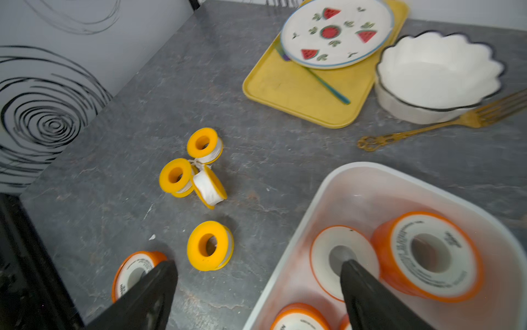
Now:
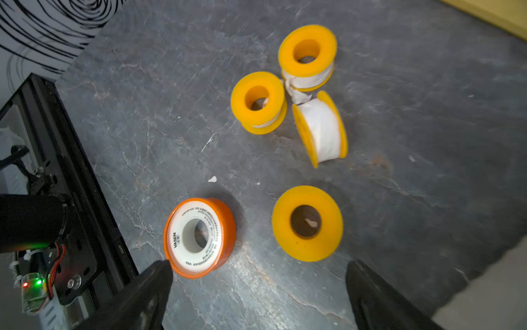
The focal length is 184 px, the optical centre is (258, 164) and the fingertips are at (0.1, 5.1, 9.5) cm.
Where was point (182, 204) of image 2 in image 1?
[127, 260]
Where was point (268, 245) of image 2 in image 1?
[192, 272]
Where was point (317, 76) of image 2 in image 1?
[211, 154]
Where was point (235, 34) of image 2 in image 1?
[165, 136]
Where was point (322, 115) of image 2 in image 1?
[202, 177]
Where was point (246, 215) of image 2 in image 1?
[177, 256]
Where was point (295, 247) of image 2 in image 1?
[202, 264]
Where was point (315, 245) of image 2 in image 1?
[215, 258]
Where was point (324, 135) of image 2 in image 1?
[205, 189]
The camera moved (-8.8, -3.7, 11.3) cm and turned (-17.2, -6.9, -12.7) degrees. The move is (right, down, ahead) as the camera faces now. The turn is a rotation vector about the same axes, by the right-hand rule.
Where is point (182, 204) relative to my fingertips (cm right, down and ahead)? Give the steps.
Match in image 1: (127, 260)
Lens distortion: small, but non-square pixels can throw off triangulation
Depth by eye ~ 19.1 cm
Right of the camera ~ -7.9 cm
Down from the camera ~ 3.9 cm
From the fingertips = (right, down, depth) - fingertips = (-7.9, 3.9, 19.1) - (0.1, 5.1, 9.5) = (-8.0, -1.2, 9.6) cm
Between the fingers? no
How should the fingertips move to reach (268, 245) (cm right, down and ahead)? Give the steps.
Match in image 1: (192, 272)
Lens distortion: small
Without the rotation = (192, 272) rotated by (17.2, 6.9, 12.7) degrees = (208, 193)
Parallax in x = 208 - 268 = -60 px
Pixels from centre = 208 - 258 = -50 px
Depth = (focal length * move right - pixels from centre * move ahead) / parallax = (184 * (-8.8) - (-50) * 11.3) / (-60) = (-1619.2 - (-565)) / (-60) = -1054.2 / (-60) = 17.6 cm
Right of the camera ~ 1.0 cm
Down from the camera ~ 7.2 cm
From the fingertips = (right, down, depth) - fingertips = (1.0, 7.2, 17.6) - (0.1, 5.1, 9.5) = (0.9, 2.1, 8.1) cm
Between the fingers? no
